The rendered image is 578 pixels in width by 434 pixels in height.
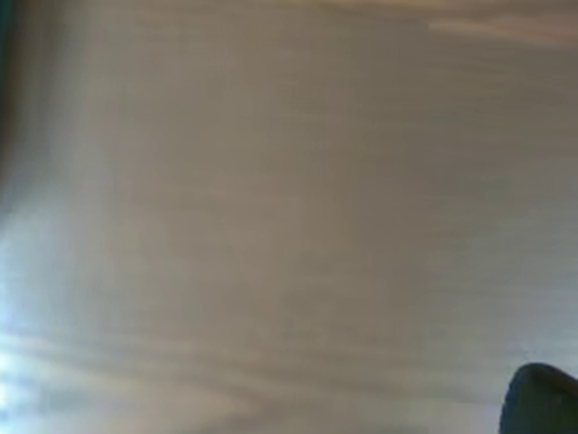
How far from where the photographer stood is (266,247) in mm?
336

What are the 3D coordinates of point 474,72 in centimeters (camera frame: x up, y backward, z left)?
(6.0, -33.5, -7.4)

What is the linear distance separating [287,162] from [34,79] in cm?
11.0

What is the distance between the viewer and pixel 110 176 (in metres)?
0.307

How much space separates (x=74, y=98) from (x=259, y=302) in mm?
120

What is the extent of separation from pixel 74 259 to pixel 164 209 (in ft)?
0.142

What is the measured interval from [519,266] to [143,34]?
197mm

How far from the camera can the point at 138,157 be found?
30.8 cm

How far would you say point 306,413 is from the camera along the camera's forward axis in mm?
369

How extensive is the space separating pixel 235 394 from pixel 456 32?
18.2 centimetres

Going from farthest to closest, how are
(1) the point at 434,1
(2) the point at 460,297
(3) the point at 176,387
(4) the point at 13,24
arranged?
(2) the point at 460,297, (3) the point at 176,387, (1) the point at 434,1, (4) the point at 13,24

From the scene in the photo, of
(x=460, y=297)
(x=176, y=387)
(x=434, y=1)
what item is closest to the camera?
(x=434, y=1)

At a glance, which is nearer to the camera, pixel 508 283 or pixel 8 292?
pixel 8 292

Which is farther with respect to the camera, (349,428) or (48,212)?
(349,428)

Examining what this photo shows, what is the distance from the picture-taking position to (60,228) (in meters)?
0.308

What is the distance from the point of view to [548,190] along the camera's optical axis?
0.363 m

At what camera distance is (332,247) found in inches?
13.57

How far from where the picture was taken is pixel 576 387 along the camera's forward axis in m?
0.094

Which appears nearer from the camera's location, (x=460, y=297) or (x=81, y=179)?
(x=81, y=179)

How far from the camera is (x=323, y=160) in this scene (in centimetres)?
33.0

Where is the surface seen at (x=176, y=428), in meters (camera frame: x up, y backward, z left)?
(-0.095, -0.355, 0.052)

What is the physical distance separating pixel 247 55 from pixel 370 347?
0.145m

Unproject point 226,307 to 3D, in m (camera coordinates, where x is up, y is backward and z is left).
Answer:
(-0.039, -0.341, 0.028)
